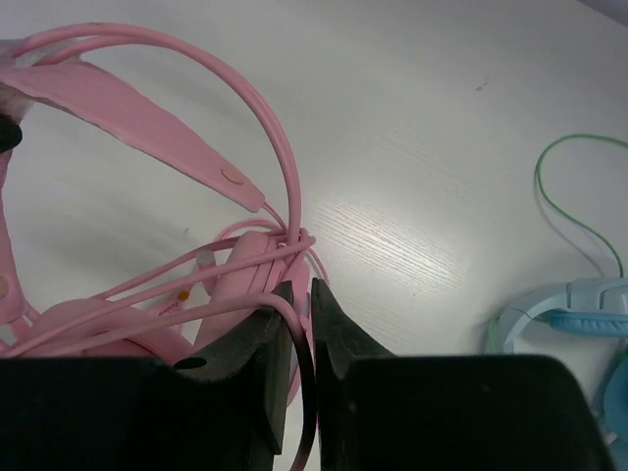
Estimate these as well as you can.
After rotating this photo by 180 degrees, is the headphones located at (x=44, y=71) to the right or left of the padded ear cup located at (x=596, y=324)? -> right
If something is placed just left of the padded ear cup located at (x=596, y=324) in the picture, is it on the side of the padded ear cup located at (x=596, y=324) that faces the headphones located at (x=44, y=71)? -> yes
